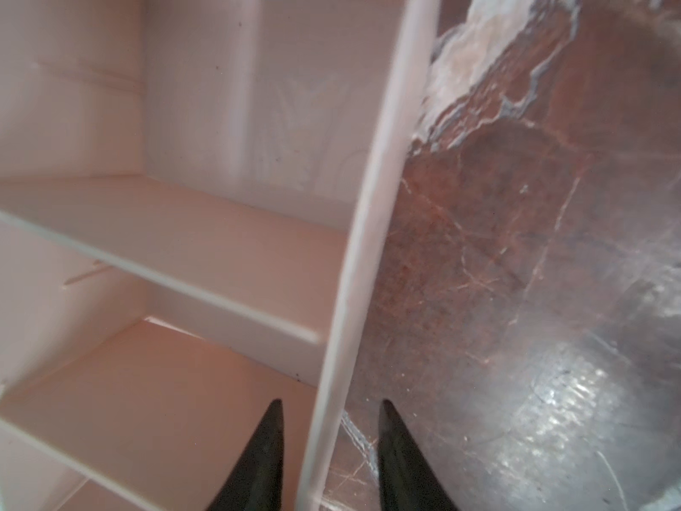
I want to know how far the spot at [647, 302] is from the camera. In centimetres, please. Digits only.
9.5

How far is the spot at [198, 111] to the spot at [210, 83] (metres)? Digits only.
0.012

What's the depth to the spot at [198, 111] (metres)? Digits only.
0.117

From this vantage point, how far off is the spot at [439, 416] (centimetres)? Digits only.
12.6

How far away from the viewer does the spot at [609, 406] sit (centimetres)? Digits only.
10.7

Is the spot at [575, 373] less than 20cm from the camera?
Yes

